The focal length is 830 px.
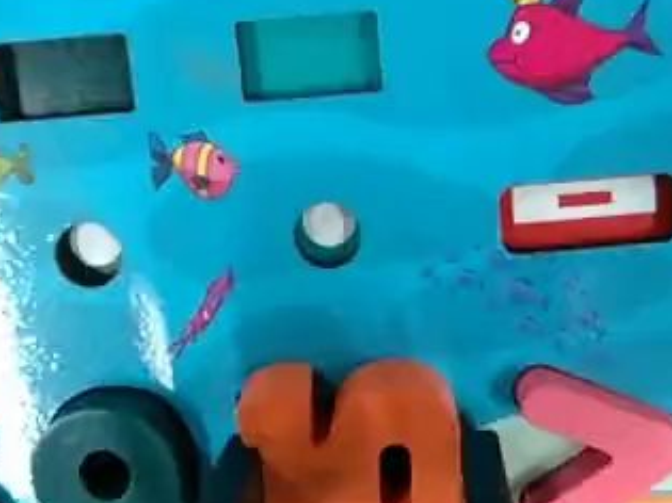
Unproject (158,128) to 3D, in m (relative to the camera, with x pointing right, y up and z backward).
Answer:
(-0.033, 0.023, -0.157)

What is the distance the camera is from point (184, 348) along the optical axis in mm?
167

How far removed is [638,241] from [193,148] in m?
0.088

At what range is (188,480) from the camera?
6.66 inches

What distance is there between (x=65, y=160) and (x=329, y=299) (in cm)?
5.6

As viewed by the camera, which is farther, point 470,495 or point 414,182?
point 414,182

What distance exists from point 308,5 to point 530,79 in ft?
0.142

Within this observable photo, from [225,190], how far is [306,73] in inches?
1.06

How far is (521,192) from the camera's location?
15.7 cm

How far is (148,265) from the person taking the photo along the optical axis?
164 mm

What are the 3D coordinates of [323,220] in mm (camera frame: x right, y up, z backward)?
(-2, 6, -162)

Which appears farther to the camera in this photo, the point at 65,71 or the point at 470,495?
the point at 65,71

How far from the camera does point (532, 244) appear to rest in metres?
0.159

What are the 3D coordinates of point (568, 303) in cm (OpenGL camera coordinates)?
(4.6, -1.0, -16.0)

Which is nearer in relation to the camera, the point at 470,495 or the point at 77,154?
the point at 470,495

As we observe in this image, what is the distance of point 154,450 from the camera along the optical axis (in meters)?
0.165

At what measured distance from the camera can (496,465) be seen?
5.22 inches

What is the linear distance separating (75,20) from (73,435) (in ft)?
0.257

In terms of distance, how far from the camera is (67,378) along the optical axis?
170 millimetres

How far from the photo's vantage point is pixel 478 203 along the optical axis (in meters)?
0.156
